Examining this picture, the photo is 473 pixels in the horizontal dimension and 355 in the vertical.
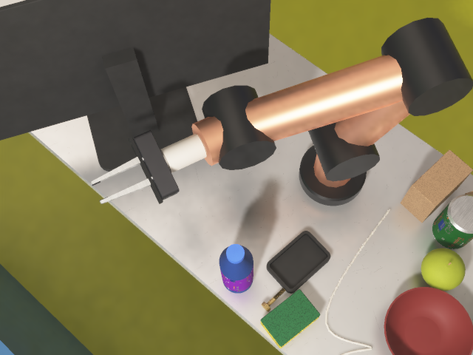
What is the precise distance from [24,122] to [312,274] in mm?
610

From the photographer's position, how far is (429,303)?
1.125 metres

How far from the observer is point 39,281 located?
190.7 centimetres

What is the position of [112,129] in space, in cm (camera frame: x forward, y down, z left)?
(128.4, -10.2, 26.0)

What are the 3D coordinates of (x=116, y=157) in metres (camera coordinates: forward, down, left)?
(1.259, -0.042, 0.247)

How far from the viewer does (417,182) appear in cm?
112.9

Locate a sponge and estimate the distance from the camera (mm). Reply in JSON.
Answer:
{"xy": [290, 319], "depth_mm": 1102}

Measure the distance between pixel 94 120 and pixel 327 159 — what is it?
1.719 ft

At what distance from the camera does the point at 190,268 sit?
1177 mm

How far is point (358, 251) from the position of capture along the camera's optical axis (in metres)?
1.179

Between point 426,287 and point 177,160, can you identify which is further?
point 426,287

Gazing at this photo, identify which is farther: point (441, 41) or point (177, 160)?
point (177, 160)

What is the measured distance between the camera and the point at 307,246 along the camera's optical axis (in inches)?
46.65

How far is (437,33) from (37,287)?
4.811ft

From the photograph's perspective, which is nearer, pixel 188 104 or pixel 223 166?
pixel 223 166

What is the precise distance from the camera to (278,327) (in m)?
1.097

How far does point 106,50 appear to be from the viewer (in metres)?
1.025

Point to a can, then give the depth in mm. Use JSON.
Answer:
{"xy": [455, 223], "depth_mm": 1084}

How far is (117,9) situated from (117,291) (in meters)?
1.140
